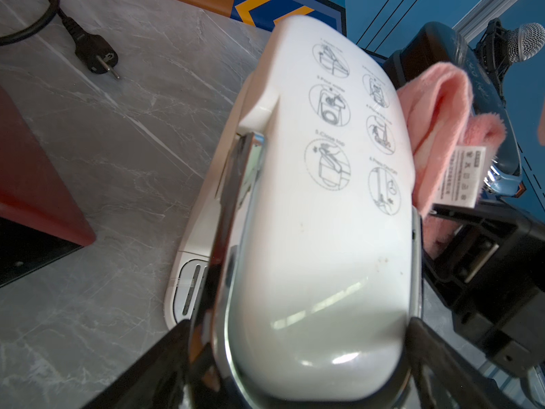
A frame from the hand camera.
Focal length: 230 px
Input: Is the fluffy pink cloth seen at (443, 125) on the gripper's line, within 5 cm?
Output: no
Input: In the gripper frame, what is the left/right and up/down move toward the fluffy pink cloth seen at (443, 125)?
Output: right 8.6 cm, up 6.4 cm
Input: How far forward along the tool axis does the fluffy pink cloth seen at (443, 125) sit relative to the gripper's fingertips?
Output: 8.0 cm
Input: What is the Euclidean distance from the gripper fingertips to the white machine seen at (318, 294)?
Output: 3.1 cm
